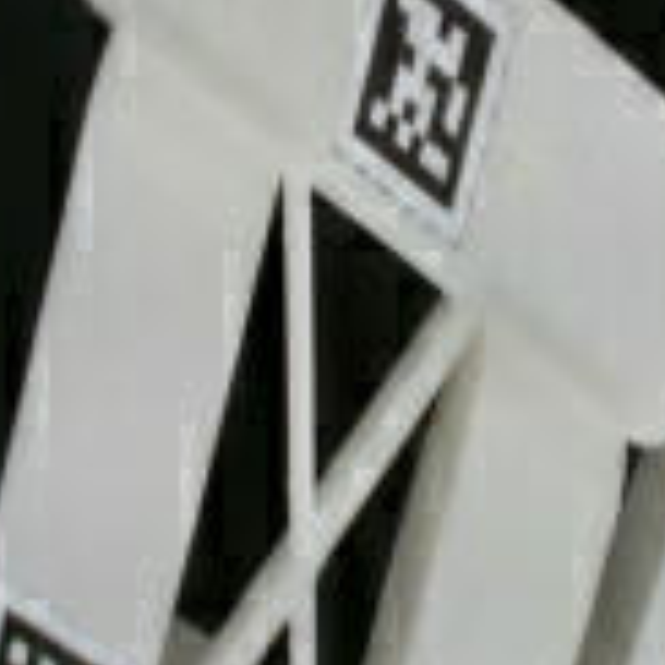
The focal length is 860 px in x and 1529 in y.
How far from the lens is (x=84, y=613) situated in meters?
0.15

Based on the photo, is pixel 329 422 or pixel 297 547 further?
pixel 329 422

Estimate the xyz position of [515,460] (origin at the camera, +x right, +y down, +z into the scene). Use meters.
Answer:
(0.033, 0.013, 0.152)

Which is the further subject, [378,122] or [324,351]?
[324,351]

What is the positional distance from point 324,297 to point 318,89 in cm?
9.6

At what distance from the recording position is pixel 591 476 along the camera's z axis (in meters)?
0.15

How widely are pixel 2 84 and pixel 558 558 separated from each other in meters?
0.17

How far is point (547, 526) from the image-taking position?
6.01 inches

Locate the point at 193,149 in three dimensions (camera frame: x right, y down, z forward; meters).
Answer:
(-0.023, -0.017, 0.148)

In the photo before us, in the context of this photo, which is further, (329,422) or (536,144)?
(329,422)

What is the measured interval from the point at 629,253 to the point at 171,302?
3.26 inches

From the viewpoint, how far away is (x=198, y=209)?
0.480 ft

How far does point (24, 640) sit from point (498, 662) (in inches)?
3.26

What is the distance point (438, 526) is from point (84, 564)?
0.06 m

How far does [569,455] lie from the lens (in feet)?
0.50

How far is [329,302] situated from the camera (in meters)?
0.25

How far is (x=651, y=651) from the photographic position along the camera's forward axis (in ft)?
0.75

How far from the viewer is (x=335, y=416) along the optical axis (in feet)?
0.82

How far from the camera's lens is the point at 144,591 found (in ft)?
0.49

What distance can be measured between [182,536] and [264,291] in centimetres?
10.1

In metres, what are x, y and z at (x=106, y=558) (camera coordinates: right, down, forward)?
(-0.038, 0.022, 0.149)
